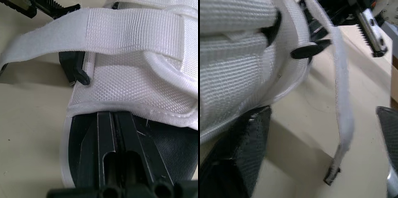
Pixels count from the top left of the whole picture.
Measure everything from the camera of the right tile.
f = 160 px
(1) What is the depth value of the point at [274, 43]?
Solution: 8.0cm or so.
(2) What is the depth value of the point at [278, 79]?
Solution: 10.1cm or so.
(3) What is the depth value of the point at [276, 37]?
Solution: 8.0cm or so.
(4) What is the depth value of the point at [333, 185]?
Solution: 9.8cm or so.
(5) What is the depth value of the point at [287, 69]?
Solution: 10.2cm or so.
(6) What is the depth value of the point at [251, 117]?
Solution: 7.4cm or so.
